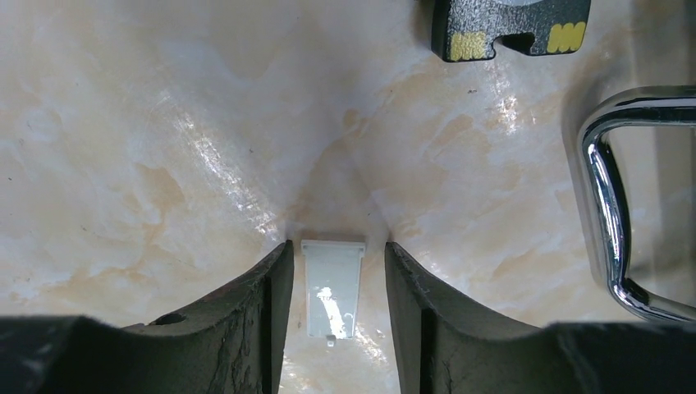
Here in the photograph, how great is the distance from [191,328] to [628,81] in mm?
142

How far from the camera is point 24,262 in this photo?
0.158 m

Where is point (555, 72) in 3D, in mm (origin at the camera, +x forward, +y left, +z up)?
(112, -66, 40)

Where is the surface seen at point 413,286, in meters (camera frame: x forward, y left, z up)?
(0.095, -0.017, -0.023)

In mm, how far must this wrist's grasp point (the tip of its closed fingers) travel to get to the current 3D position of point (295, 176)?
37

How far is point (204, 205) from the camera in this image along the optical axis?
0.140m

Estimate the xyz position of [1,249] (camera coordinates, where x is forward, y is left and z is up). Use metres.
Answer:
(0.154, 0.152, -0.022)

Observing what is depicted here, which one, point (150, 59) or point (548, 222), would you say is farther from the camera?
point (548, 222)

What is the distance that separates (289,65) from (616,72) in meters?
0.104

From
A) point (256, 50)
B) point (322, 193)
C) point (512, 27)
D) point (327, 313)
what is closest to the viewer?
point (512, 27)

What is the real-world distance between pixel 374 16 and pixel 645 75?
0.088 metres

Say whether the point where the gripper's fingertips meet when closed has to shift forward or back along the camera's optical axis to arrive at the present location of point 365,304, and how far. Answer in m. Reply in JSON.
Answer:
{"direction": "forward", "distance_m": 0.019}

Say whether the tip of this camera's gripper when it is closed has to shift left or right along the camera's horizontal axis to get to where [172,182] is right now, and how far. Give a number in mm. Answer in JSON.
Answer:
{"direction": "left", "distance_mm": 63}

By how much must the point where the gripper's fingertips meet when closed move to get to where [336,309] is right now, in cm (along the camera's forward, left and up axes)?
(2.1, 0.1, -3.2)

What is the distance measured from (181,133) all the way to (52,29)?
47 millimetres

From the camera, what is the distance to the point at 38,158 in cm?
13.1

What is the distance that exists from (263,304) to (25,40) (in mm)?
112

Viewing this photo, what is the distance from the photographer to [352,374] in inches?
7.77

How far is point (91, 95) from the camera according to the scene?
119mm

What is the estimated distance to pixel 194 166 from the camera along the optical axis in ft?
0.432

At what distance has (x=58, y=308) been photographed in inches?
6.82

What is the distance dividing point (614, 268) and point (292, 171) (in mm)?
134

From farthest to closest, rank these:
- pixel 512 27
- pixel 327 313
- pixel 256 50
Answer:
1. pixel 327 313
2. pixel 256 50
3. pixel 512 27

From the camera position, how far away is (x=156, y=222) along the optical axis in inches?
5.72

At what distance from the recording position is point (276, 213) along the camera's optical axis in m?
0.142

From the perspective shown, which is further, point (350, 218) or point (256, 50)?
point (350, 218)

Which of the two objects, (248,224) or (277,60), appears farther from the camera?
(248,224)
